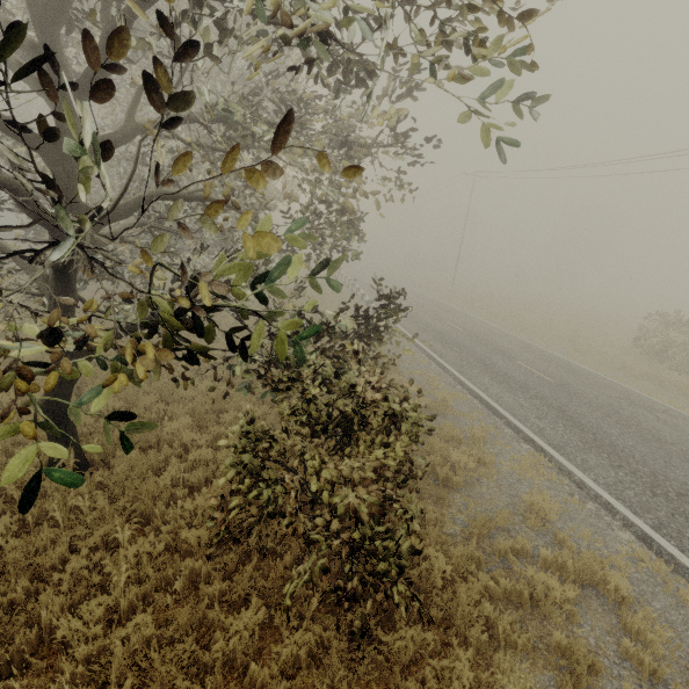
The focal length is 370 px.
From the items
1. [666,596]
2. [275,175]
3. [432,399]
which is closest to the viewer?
[275,175]

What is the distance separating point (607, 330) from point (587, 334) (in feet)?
14.1

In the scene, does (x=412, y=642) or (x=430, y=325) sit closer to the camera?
(x=412, y=642)

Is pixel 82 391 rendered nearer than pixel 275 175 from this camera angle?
No

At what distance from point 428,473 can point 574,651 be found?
3969mm

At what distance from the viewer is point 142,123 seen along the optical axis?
6222 millimetres

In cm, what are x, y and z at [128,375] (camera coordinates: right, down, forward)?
(-127, 18, 222)

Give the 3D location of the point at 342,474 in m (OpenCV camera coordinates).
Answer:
(-0.01, 1.49, 4.26)

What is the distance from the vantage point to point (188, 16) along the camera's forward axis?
3.65m

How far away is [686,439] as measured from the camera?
1043 centimetres

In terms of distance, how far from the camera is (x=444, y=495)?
7.02 metres

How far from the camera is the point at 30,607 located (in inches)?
178

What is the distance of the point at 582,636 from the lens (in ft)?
16.2

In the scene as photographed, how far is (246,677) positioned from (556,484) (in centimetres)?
694

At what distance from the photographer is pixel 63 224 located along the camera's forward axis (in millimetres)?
1453

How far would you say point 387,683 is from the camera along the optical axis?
172 inches

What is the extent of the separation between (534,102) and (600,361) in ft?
64.4

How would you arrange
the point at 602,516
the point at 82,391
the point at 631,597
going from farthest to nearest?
the point at 82,391
the point at 602,516
the point at 631,597

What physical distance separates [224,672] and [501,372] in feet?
42.4

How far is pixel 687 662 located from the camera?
15.5 ft

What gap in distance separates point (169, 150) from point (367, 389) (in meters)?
7.62

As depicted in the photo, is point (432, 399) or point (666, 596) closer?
point (666, 596)
